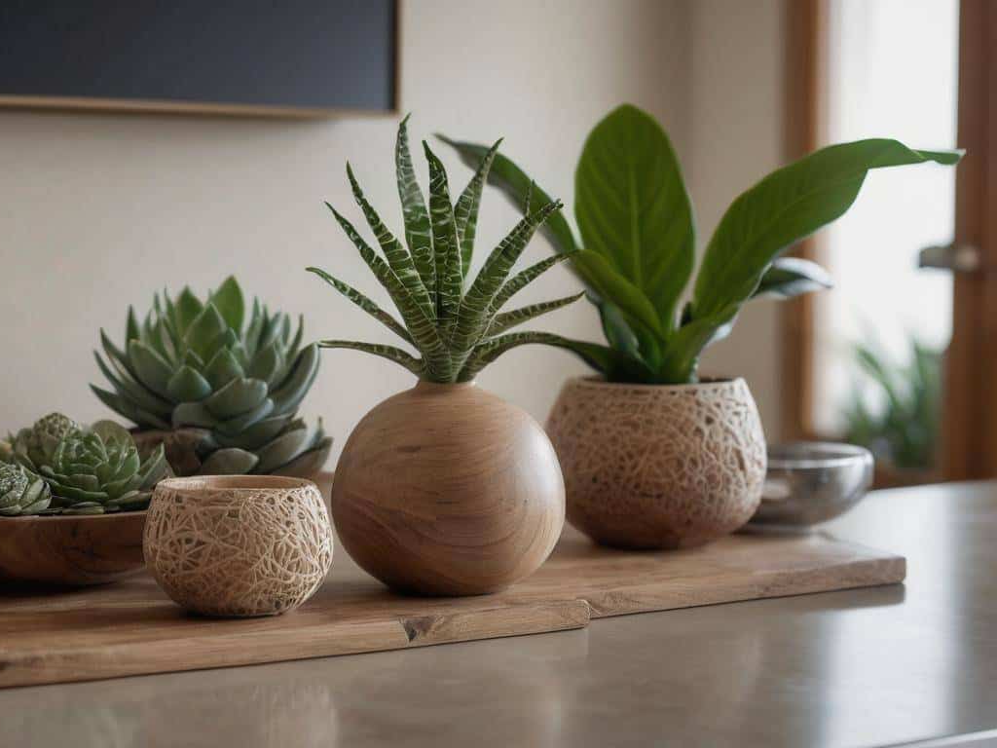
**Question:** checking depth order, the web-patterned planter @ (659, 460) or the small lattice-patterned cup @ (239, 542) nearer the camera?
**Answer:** The small lattice-patterned cup, I think.

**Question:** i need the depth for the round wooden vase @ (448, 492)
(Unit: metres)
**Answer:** Estimated at 1.321 metres.

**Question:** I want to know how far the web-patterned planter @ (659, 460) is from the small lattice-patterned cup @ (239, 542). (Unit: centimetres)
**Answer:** My estimate is 38.7 centimetres.

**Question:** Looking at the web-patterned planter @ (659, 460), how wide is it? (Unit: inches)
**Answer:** It measures about 5.8 inches.

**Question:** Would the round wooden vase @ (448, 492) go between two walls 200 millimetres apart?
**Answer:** Yes.

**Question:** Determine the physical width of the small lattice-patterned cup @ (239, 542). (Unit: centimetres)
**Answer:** I'd put it at 11.1 centimetres.

